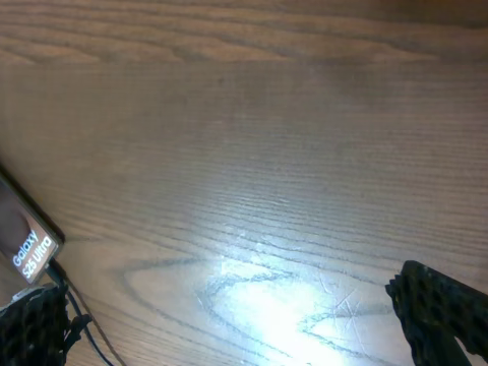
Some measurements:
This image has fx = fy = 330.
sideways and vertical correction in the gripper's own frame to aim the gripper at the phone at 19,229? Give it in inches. 9.1 in left; 5.3 in down.
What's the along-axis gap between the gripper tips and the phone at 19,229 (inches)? 9.7 in.
